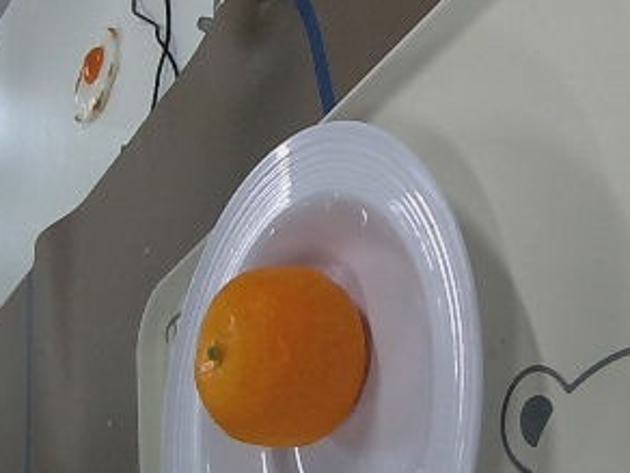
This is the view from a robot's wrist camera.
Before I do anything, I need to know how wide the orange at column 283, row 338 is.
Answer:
approximately 6.8 cm
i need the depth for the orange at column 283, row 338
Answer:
approximately 38.9 cm
